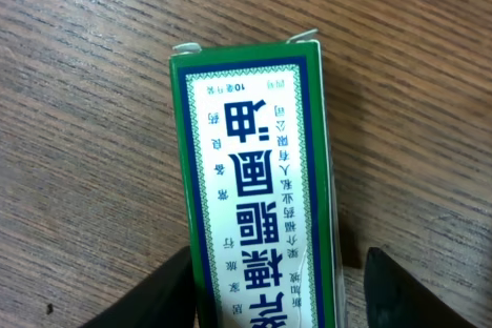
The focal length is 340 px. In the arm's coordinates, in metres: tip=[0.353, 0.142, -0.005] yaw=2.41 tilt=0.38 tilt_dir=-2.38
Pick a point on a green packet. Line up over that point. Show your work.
Green packet: pixel (248, 91)
Spot straight below the gripper: (280, 263)
Gap right in the image: about -0.007 m
Gap up in the image: about 0.046 m
Image right, in the arm's axes = (cos(yaw), sin(yaw)) = (cos(2.41), sin(2.41)) = (-0.744, 0.668)
Image up, in the arm's axes = (-sin(yaw), cos(yaw)) = (-0.668, -0.744)
Move = gap right * image right + gap up * image up = -0.007 * (-0.744, 0.668) + 0.046 * (-0.668, -0.744) = (-0.026, -0.039) m
Target = tip + move = (0.353, 0.142) + (-0.026, -0.039) = (0.327, 0.103) m
Length of the move = sqrt((-0.026)^2 + (-0.039)^2) = 0.047 m
Lined up to begin with (within 0.02 m)? 0.047 >= 0.02, so no
